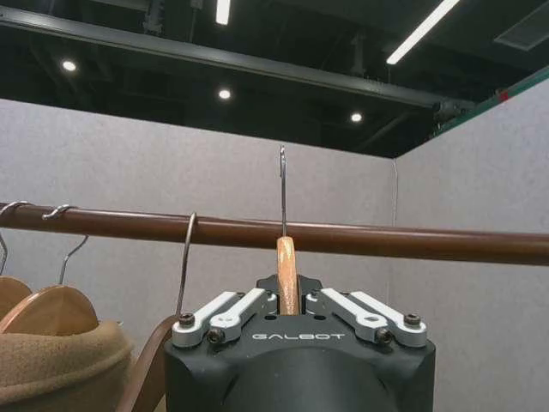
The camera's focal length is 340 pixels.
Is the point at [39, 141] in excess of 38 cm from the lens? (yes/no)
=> yes
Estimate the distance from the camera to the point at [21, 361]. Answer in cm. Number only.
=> 23.2
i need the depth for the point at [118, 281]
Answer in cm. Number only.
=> 85.1
